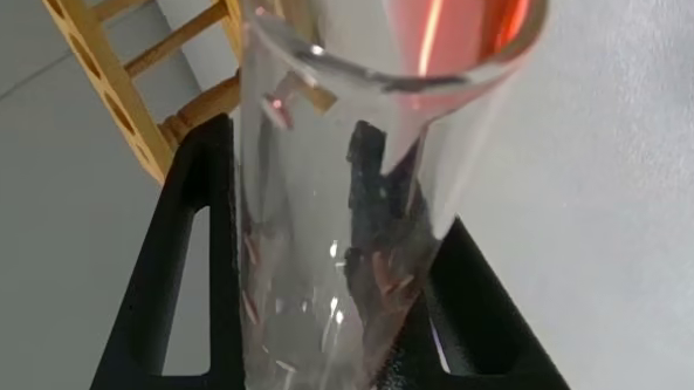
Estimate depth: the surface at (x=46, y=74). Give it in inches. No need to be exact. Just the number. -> 20
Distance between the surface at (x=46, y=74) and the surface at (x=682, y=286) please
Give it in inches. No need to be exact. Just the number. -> 16
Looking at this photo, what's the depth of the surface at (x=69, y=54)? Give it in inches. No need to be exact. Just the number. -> 20
